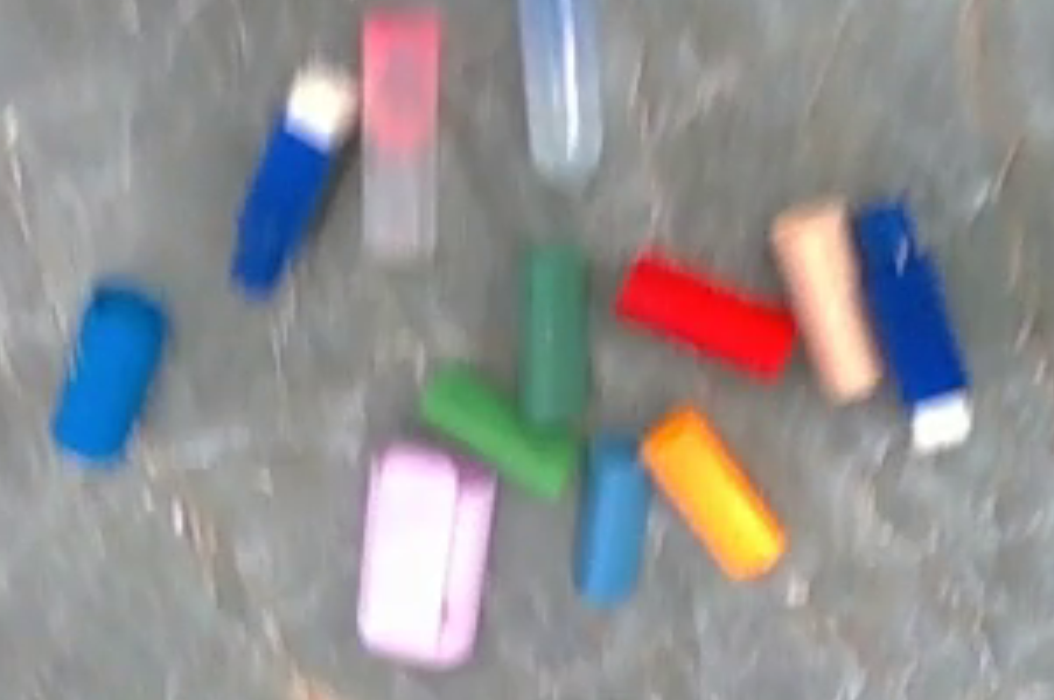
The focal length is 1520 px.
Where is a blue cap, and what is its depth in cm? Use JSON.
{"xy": [120, 341], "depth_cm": 27.6}
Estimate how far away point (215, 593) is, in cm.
31.1
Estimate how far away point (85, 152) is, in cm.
27.4
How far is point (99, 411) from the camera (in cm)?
28.1
